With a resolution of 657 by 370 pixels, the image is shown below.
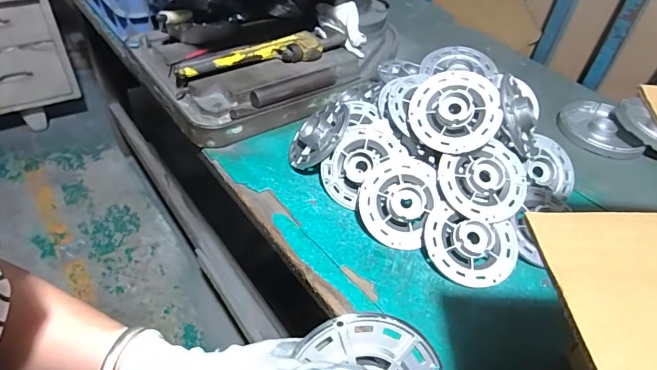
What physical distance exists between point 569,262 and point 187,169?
5.257 feet

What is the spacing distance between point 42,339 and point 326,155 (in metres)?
0.378

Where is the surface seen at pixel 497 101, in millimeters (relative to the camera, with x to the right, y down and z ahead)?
(209, -103, 538)

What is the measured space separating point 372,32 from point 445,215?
0.447 meters

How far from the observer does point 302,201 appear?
22.67 inches

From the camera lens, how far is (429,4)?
1103 mm

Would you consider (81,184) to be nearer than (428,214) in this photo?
No

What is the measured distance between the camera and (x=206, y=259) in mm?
1086

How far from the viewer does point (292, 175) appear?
61.3 cm

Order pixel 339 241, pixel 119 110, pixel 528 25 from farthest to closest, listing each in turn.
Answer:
pixel 119 110 > pixel 528 25 > pixel 339 241

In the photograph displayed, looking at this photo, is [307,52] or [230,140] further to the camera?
[307,52]

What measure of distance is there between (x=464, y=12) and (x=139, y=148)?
1.000 m

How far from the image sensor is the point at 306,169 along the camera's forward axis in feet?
2.025

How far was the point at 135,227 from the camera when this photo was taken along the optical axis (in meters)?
1.422

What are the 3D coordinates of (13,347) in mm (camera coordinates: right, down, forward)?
(-207, 107, 286)

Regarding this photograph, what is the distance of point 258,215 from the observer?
56.2 cm

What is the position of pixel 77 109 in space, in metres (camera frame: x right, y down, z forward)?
(-1.061, -0.320, 1.841)

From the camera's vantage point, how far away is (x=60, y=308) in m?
0.293

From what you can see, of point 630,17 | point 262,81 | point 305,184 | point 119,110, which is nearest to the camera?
point 305,184

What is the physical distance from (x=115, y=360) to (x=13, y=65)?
1.612m

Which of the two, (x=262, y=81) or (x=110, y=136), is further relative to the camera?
(x=110, y=136)

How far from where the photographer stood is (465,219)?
1.704 ft

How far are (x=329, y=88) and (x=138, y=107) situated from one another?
1.254m
